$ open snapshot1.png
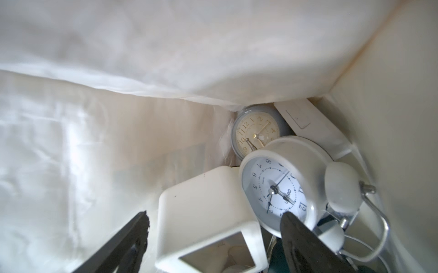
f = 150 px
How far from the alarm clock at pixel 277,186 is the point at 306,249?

about 7.6 cm

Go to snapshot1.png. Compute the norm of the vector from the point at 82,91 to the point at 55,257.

about 10.4 cm

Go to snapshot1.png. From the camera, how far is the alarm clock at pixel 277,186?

about 14.3 cm

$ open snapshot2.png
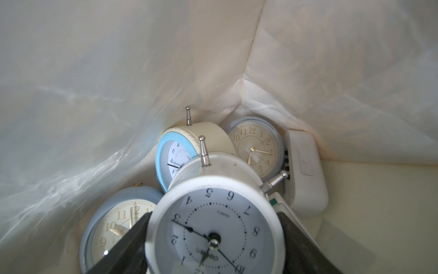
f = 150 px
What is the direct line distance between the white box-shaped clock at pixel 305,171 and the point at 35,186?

about 21.3 cm

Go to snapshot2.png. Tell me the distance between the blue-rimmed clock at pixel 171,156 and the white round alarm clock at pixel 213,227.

about 9.8 cm

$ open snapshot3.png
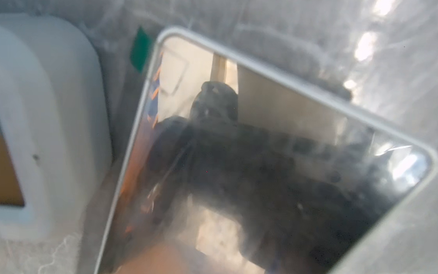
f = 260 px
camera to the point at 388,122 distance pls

about 8.2 cm

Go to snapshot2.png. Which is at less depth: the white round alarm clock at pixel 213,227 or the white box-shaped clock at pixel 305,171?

the white round alarm clock

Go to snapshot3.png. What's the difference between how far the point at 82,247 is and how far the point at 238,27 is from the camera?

about 3.7 cm

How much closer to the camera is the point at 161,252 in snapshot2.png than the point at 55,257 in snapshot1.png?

2.3 cm

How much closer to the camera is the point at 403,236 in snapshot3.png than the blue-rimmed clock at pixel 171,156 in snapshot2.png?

6.4 cm

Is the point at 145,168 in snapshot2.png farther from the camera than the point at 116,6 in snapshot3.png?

yes

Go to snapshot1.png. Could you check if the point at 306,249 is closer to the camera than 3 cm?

no

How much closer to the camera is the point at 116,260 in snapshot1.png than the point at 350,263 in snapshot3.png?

3.9 cm

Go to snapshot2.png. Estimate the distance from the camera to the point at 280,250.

about 7.3 cm

